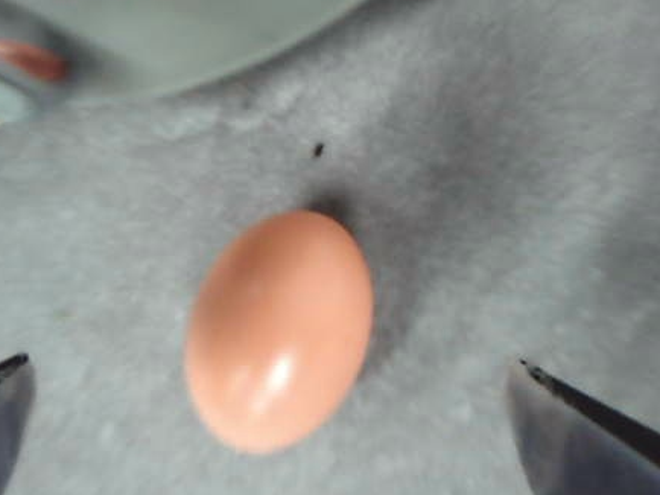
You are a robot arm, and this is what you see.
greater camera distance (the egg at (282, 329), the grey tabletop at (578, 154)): the grey tabletop
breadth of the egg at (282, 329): 4.2 cm
